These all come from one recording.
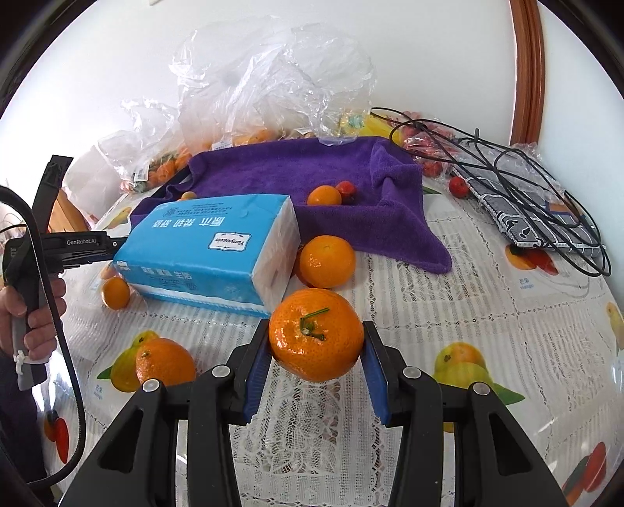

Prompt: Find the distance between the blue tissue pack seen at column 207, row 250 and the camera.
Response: 14.4 cm

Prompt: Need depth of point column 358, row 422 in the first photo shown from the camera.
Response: 11.4 cm

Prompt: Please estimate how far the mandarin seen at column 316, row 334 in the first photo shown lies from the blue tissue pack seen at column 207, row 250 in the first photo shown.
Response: 9.5 cm

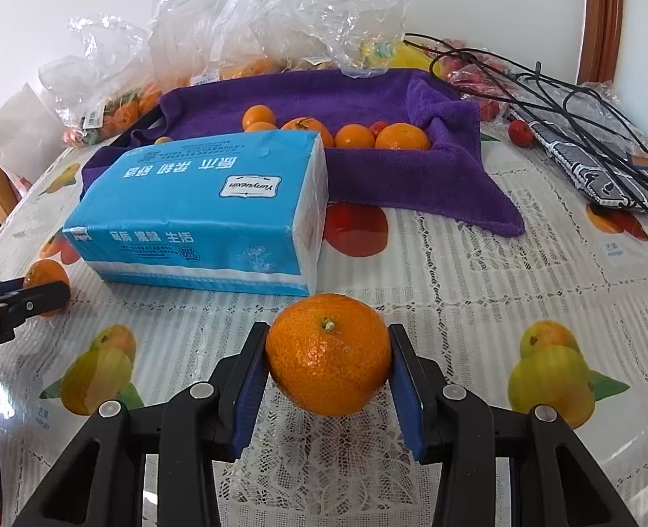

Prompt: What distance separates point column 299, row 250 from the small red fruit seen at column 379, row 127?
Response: 15.2 cm

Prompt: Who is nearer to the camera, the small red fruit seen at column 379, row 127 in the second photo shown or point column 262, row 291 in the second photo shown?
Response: Point column 262, row 291 in the second photo shown

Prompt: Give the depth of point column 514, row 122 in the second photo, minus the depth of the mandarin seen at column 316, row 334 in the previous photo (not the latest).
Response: 15.8 cm

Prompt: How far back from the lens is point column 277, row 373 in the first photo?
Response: 14.2 cm

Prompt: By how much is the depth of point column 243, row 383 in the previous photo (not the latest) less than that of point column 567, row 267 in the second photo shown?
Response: 8.8 cm

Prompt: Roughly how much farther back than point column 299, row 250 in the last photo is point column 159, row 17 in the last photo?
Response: 7.9 cm

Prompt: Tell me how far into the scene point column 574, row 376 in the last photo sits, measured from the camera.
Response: 11.5 cm

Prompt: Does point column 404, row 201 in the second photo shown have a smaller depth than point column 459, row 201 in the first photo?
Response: Yes

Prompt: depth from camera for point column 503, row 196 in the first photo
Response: 22.0 cm

